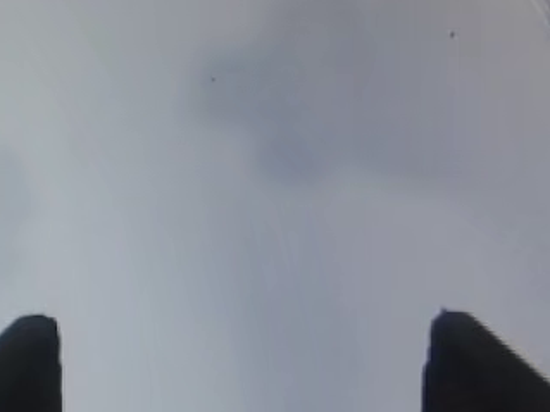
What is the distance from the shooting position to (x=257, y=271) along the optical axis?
0.28 metres

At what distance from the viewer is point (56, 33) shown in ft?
0.91

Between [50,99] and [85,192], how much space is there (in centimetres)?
3.3

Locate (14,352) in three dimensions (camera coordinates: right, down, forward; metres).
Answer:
(-0.032, 0.018, 0.103)

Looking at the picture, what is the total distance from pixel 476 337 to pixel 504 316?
0.19 metres

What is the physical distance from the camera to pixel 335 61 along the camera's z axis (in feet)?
0.95

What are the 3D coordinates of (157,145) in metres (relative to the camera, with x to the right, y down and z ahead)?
(-0.039, -0.020, 0.281)

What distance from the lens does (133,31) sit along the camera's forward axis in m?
0.28

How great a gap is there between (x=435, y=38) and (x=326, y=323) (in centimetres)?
10.4

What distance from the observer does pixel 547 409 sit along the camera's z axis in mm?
94

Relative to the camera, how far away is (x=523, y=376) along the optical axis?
3.99 inches

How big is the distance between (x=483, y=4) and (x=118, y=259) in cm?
15.3

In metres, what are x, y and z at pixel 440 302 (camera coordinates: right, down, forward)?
(0.055, 0.032, 0.289)

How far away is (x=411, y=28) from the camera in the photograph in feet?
0.96

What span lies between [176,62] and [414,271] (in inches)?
4.18

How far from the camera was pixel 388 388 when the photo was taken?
0.937ft

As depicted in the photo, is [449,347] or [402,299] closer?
[449,347]

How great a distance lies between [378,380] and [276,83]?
0.10m

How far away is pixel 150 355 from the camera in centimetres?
27.7

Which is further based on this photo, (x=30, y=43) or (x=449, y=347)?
(x=30, y=43)
